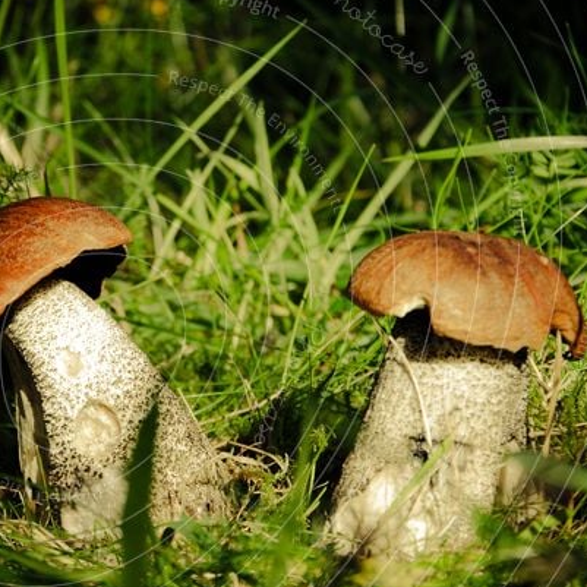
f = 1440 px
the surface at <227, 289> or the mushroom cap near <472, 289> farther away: The surface at <227, 289>.
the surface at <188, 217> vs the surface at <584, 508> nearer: The surface at <584, 508>.
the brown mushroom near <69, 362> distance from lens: 54.9 centimeters.
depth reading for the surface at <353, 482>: 54.2 centimeters.
